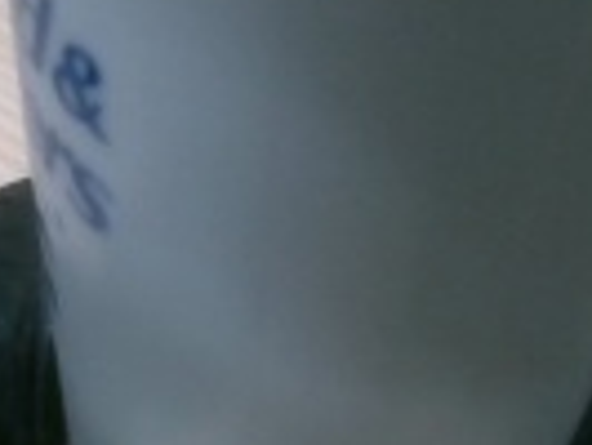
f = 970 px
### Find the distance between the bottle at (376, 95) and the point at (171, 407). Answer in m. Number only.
0.027

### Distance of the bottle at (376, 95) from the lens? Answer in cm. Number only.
4.3

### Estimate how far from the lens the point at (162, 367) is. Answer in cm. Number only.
5.8

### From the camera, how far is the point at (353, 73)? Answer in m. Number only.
0.042

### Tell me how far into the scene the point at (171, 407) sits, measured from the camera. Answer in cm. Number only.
6.1

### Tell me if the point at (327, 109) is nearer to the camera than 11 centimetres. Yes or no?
Yes.

